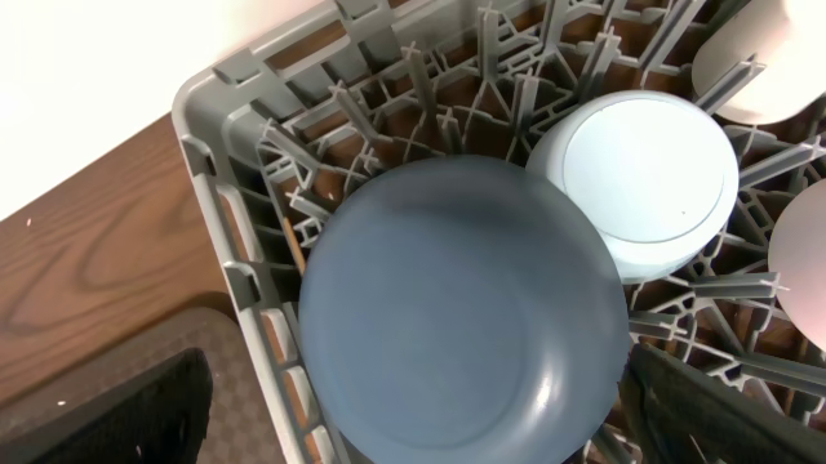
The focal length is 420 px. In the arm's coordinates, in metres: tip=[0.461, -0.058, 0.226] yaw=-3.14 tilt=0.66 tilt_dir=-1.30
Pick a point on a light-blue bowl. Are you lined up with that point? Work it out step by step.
Light-blue bowl: pixel (465, 309)
Where the gripper would land, going straight down: (457, 346)
Offset right in the picture ≈ 0.005 m
Offset up in the picture ≈ 0.018 m
Picture right, in the arm's axes = (cos(yaw), sin(yaw)) = (cos(-3.14), sin(-3.14)) = (-1.000, -0.002)
Picture up, in the arm's axes = (-sin(yaw), cos(yaw)) = (0.002, -1.000)
Move = offset right × picture right + offset up × picture up = 0.005 × (-1.000, -0.002) + 0.018 × (0.002, -1.000) = (-0.005, -0.018) m
New position = tip + move = (0.461, -0.058) + (-0.005, -0.018) = (0.456, -0.076) m
Length of the move = √((-0.005)² + (-0.018)²) = 0.019 m
Lined up (within 0.02 m)? 0.019 < 0.02, so yes
